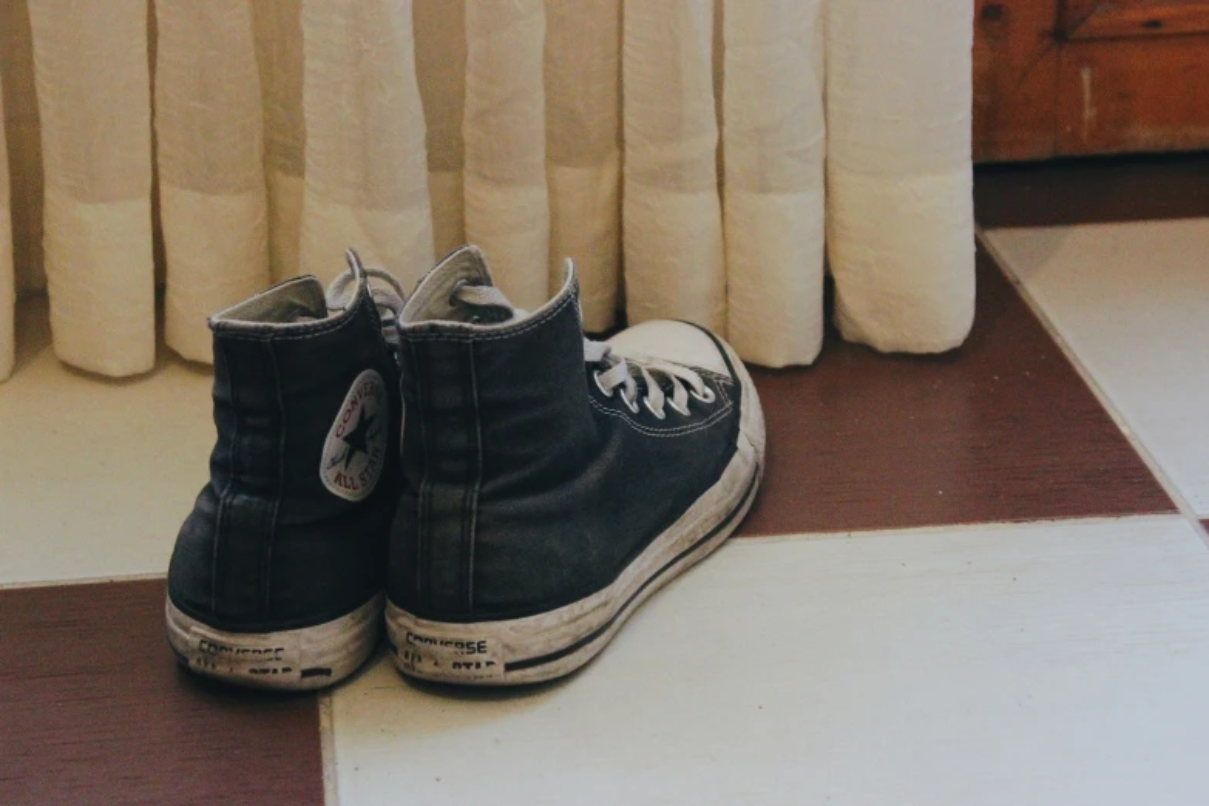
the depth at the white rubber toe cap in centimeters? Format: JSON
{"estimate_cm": 110.3}
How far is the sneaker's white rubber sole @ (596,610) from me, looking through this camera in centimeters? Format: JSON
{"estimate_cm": 94.2}
